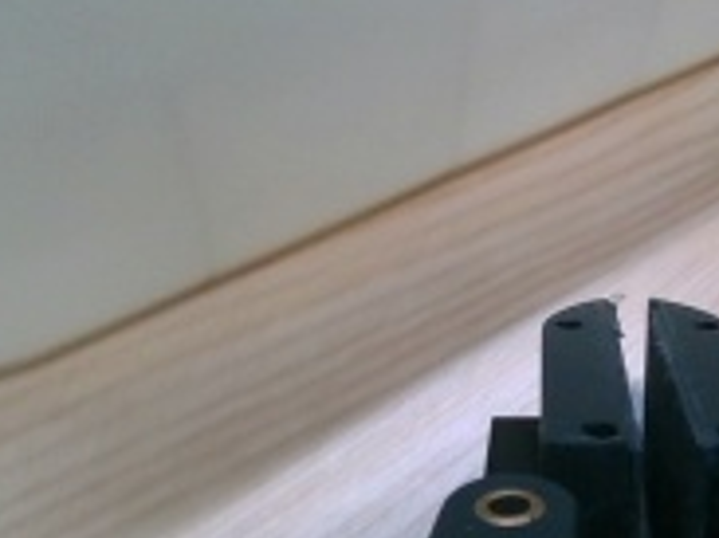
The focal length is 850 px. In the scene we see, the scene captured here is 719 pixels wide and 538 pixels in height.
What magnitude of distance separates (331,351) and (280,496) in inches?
1.22

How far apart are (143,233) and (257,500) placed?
48 millimetres

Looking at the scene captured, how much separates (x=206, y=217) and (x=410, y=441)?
5.3cm

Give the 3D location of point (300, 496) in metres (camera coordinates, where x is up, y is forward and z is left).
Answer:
(-0.037, 0.141, 0.009)

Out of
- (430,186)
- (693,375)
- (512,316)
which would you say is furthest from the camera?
(430,186)

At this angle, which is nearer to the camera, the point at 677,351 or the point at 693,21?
the point at 677,351

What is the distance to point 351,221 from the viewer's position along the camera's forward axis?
186 millimetres

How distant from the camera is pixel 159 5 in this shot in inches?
4.95

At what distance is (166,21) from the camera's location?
0.13 metres

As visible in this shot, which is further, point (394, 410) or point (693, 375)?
point (394, 410)

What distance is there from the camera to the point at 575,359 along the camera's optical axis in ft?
0.30

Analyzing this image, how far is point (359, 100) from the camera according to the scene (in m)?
0.16

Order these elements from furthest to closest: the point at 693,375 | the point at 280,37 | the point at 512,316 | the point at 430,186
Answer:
the point at 430,186
the point at 512,316
the point at 280,37
the point at 693,375

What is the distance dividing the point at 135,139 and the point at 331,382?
0.171ft

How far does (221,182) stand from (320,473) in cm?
5.2

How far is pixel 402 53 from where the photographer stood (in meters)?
0.16

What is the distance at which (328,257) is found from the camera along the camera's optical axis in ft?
0.59

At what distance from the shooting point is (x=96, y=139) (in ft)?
0.44

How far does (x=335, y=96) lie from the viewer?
155 millimetres

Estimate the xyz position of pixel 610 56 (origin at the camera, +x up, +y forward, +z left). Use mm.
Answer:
(49, 193, -58)

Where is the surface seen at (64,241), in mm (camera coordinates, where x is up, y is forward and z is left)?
(4, 145, 44)

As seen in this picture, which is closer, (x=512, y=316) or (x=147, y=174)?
(x=147, y=174)
